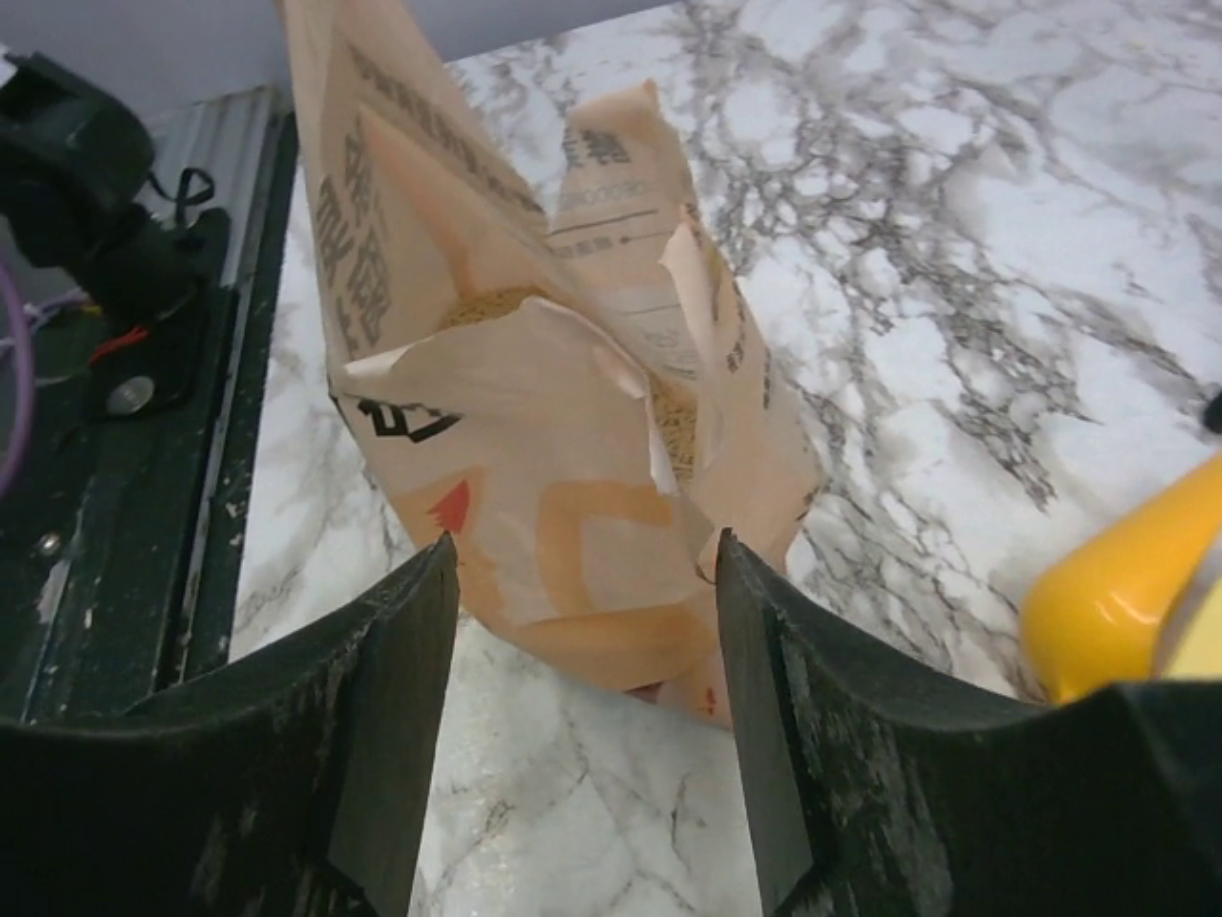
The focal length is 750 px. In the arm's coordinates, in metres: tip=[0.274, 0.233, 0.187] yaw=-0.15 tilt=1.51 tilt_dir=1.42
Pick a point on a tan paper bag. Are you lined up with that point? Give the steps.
Tan paper bag: at (516, 434)
Spot straight below the gripper: (659, 781)
Gap right in the image ≈ -0.019 m
Gap up in the image ≈ 0.042 m
Image right, in the arm's axes = (cos(yaw), sin(yaw)) = (cos(-0.15), sin(-0.15)) = (0.989, -0.149)
Image up, in the arm's axes = (-sin(yaw), cos(yaw)) = (0.149, 0.989)
Move = gap right × image right + gap up × image up = -0.019 × (0.989, -0.149) + 0.042 × (0.149, 0.989) = (-0.013, 0.044) m
Target = tip + move = (0.274, 0.233) + (-0.013, 0.044) = (0.261, 0.277) m
Distance to move = √((-0.013)² + 0.044²) = 0.046 m
Lined up (within 0.02 m)? 0.046 ≥ 0.02, so no
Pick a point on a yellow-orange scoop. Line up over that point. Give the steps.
Yellow-orange scoop: at (1096, 610)
Spot straight below the gripper: (659, 781)
Gap right in the image ≈ 0.151 m
Gap up in the image ≈ 0.032 m
Image right, in the arm's axes = (cos(yaw), sin(yaw)) = (cos(-0.15), sin(-0.15)) = (0.989, -0.149)
Image up, in the arm's axes = (-sin(yaw), cos(yaw)) = (0.149, 0.989)
Move = gap right × image right + gap up × image up = 0.151 × (0.989, -0.149) + 0.032 × (0.149, 0.989) = (0.154, 0.009) m
Target = tip + move = (0.274, 0.233) + (0.154, 0.009) = (0.428, 0.242) m
Distance to move = √(0.154² + 0.009²) = 0.154 m
Lined up before moving (within 0.02 m)? 0.154 ≥ 0.02, so no
